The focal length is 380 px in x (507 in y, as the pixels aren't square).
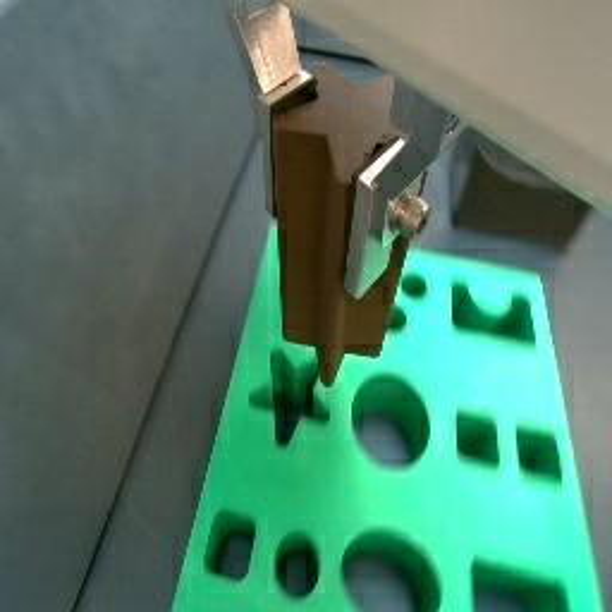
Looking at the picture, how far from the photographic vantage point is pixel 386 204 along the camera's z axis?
4.39 inches

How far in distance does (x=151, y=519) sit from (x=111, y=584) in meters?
0.038

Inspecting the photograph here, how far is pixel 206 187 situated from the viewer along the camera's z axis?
0.403 meters

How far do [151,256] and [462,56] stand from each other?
1.028 feet

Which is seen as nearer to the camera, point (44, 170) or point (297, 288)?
point (297, 288)

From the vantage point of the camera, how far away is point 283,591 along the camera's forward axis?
215 millimetres

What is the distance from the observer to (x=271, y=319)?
0.291m

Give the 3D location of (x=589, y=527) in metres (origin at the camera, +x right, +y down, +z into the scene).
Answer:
(0.211, 0.119, 0.270)

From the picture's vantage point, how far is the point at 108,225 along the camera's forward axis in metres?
0.308

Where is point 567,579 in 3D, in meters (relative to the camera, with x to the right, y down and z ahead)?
(0.152, 0.115, 0.210)

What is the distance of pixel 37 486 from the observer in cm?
23.8

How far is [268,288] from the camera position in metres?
0.304

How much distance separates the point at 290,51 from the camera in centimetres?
12.8

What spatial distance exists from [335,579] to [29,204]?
0.912ft

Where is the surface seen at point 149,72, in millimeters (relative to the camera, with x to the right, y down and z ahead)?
(-147, -175, 366)

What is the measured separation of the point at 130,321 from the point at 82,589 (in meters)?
0.147

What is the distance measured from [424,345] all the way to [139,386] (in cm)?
22.7

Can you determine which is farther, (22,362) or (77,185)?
(77,185)

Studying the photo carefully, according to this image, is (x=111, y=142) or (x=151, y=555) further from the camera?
(x=111, y=142)

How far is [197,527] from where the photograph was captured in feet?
0.731

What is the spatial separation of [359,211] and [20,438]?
0.244 meters

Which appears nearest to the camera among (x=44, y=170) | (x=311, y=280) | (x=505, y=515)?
(x=311, y=280)

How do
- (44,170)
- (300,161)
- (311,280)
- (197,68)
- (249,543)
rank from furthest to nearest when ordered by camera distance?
1. (197,68)
2. (44,170)
3. (249,543)
4. (311,280)
5. (300,161)
